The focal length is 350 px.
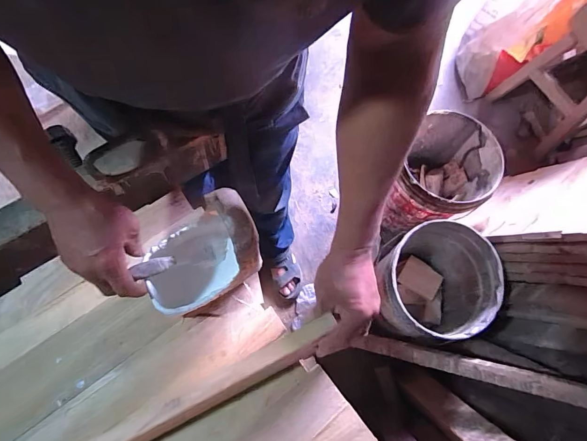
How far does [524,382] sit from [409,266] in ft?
1.53

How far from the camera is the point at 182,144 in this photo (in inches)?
21.39

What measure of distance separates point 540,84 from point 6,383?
191.7 centimetres

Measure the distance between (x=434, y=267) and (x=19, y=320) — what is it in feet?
3.64

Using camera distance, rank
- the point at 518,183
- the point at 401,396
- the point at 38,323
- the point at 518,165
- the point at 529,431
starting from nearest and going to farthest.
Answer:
the point at 38,323
the point at 529,431
the point at 401,396
the point at 518,183
the point at 518,165

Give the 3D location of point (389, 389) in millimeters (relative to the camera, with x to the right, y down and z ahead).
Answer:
(306, 539, 1115)

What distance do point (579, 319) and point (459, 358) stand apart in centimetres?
28.7

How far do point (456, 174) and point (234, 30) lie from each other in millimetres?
1134

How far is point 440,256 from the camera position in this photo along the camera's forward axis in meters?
1.14

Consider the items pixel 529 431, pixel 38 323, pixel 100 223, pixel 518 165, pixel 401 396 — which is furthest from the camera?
pixel 518 165

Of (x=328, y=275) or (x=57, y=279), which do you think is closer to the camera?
(x=328, y=275)

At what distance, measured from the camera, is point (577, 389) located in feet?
2.38

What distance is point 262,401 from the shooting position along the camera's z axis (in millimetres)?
486

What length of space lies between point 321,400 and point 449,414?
631 millimetres

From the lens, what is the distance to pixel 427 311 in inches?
45.20

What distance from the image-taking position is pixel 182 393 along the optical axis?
412 millimetres

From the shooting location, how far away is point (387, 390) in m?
1.11

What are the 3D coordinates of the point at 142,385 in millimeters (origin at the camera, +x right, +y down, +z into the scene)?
(-205, 224, 468)

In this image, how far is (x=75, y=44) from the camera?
0.24 m

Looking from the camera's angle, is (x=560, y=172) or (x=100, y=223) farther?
(x=560, y=172)

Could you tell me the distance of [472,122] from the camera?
1.09m

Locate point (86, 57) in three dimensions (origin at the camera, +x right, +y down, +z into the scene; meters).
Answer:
(-0.153, -0.121, 0.254)

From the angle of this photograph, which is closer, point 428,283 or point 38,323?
point 38,323
